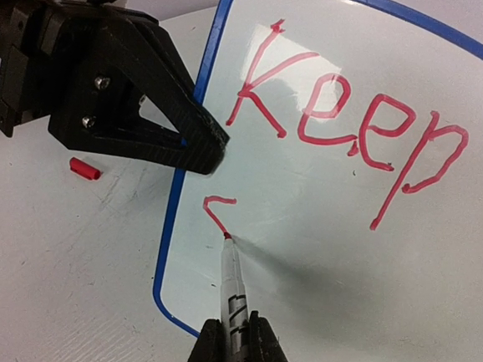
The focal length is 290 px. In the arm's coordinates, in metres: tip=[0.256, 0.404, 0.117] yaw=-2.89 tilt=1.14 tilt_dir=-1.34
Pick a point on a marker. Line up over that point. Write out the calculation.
Marker: pixel (234, 307)
Where the gripper would land: (240, 331)
Error right in the image ≈ -0.003 m
Error up in the image ≈ 0.008 m
Image right, in the arm's axes = (cos(yaw), sin(yaw)) = (cos(-2.89), sin(-2.89)) = (-0.969, -0.249)
Image up, in the arm's axes = (-sin(yaw), cos(yaw)) = (0.249, -0.969)
Move = error right × image right + error up × image up = -0.003 × (-0.969, -0.249) + 0.008 × (0.249, -0.969) = (0.005, -0.007) m
New position = tip + move = (0.256, 0.404) + (0.005, -0.007) = (0.261, 0.397) m
Distance to move = √(0.005² + (-0.007)²) = 0.009 m
Lined up before moving (within 0.02 m)? 0.009 < 0.02, so yes
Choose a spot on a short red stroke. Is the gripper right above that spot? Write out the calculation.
Short red stroke: pixel (213, 198)
Where the gripper would land: (240, 331)
Error right in the image ≈ -0.012 m
Error up in the image ≈ 0.062 m
Image right, in the arm's axes = (cos(yaw), sin(yaw)) = (cos(-2.89), sin(-2.89)) = (-0.969, -0.249)
Image up, in the arm's axes = (-sin(yaw), cos(yaw)) = (0.249, -0.969)
Move = error right × image right + error up × image up = -0.012 × (-0.969, -0.249) + 0.062 × (0.249, -0.969) = (0.027, -0.057) m
New position = tip + move = (0.256, 0.404) + (0.027, -0.057) = (0.283, 0.347) m
Distance to move = √(0.027² + (-0.057)²) = 0.063 m
Lined up (within 0.02 m)? 0.063 ≥ 0.02, so no
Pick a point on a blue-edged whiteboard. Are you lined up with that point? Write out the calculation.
Blue-edged whiteboard: pixel (356, 190)
Where the gripper would land: (240, 331)
Error right in the image ≈ 0.045 m
Error up in the image ≈ 0.047 m
Image right, in the arm's axes = (cos(yaw), sin(yaw)) = (cos(-2.89), sin(-2.89)) = (-0.969, -0.249)
Image up, in the arm's axes = (-sin(yaw), cos(yaw)) = (0.249, -0.969)
Move = error right × image right + error up × image up = 0.045 × (-0.969, -0.249) + 0.047 × (0.249, -0.969) = (-0.032, -0.057) m
New position = tip + move = (0.256, 0.404) + (-0.032, -0.057) = (0.224, 0.347) m
Distance to move = √((-0.032)² + (-0.057)²) = 0.065 m
Lined up (within 0.02 m)? 0.065 ≥ 0.02, so no
